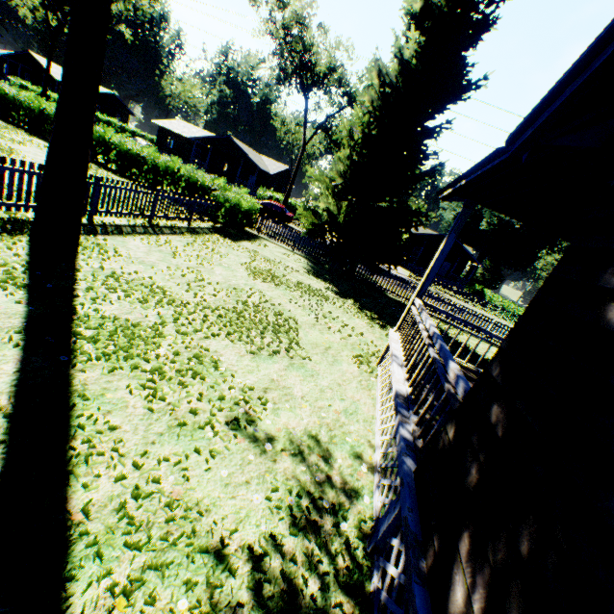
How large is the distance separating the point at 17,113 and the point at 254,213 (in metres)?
17.1

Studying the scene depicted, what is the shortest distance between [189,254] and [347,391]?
711 centimetres

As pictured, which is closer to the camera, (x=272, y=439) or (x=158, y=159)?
(x=272, y=439)

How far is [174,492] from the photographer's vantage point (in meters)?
3.12

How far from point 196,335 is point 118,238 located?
17.2 feet

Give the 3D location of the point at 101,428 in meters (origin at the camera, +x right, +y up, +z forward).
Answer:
(-2.28, -1.35, 3.42)

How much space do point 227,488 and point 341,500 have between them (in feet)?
4.71

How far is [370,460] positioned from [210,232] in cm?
1280

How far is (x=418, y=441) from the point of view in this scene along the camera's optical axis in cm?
365

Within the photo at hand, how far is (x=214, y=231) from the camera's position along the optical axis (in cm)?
1516

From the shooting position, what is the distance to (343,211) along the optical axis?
14.3 m

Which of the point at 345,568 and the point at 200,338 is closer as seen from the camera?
the point at 345,568

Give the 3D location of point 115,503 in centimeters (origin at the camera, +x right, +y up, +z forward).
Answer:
(-175, -180, 282)

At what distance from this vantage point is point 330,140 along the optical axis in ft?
109

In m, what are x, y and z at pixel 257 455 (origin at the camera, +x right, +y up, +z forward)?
(-0.63, -1.90, 3.95)

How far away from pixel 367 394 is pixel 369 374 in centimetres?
95

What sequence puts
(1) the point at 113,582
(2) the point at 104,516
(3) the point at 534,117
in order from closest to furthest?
1. (1) the point at 113,582
2. (2) the point at 104,516
3. (3) the point at 534,117

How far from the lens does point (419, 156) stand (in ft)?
52.7

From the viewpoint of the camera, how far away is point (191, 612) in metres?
2.34

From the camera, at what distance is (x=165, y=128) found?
161 ft

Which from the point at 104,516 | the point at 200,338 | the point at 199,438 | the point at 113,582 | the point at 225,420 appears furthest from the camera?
the point at 200,338

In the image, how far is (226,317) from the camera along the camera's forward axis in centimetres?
712

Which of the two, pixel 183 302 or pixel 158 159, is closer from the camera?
pixel 183 302
